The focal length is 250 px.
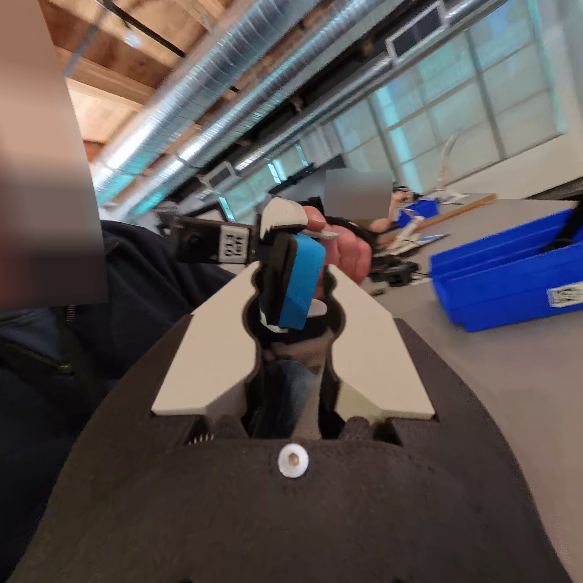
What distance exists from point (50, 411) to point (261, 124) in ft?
18.09

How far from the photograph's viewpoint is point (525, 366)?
0.31 m

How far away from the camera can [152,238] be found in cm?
40.8

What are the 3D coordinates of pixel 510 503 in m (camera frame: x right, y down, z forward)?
(0.042, 0.040, 0.048)

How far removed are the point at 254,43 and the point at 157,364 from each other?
11.027ft

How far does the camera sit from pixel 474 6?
3.10 metres

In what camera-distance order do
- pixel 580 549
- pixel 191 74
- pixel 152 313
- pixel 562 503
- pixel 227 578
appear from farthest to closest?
pixel 191 74 → pixel 152 313 → pixel 562 503 → pixel 580 549 → pixel 227 578

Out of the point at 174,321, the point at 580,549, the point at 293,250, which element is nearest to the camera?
the point at 293,250

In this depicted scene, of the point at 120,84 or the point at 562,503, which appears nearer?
the point at 562,503

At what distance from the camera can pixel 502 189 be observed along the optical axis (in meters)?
4.09

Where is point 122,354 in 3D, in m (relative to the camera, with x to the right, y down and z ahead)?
(-0.208, 0.077, 0.307)

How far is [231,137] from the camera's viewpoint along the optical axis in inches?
140.98

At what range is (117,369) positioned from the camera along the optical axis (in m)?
0.30

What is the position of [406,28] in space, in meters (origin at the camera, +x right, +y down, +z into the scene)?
(1.534, -3.516, 3.294)

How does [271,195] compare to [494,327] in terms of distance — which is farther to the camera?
[494,327]

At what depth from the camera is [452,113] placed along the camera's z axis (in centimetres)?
406.1

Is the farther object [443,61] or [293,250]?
[443,61]

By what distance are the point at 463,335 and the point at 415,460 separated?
45.7cm

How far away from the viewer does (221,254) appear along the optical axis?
26.5 cm

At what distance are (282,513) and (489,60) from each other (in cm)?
587.9

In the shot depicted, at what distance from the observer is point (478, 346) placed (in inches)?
15.00

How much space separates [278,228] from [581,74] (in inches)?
227.68

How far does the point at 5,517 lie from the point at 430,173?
18.188ft
